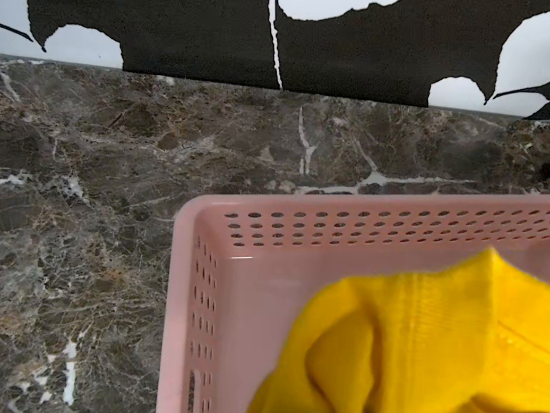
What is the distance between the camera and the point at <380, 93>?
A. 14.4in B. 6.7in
A.
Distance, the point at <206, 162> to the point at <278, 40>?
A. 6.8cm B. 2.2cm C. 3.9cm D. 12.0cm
D.
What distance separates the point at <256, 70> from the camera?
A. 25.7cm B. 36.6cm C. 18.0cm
B.
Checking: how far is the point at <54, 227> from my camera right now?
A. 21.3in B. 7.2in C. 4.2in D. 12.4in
D.
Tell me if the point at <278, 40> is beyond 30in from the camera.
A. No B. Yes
A.
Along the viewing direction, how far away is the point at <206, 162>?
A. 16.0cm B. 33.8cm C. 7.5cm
B.
